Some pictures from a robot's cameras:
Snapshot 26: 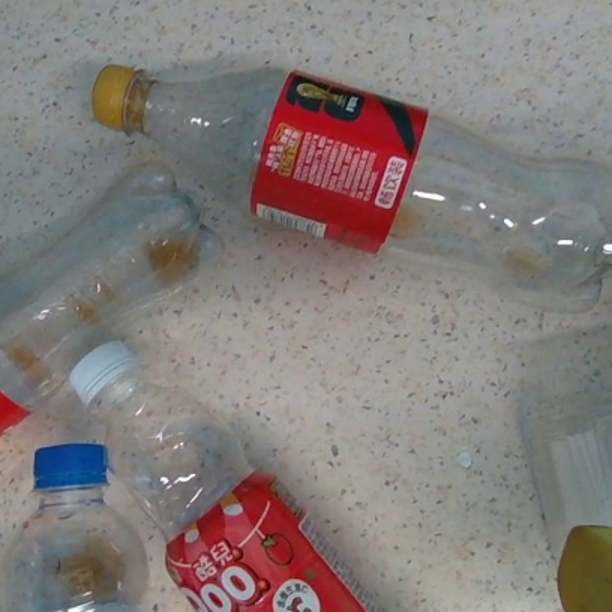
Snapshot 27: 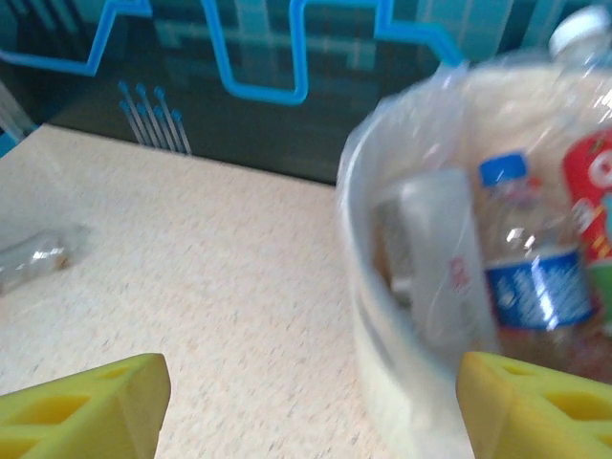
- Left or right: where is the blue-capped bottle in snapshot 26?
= left
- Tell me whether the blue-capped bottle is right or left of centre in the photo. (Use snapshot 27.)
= right
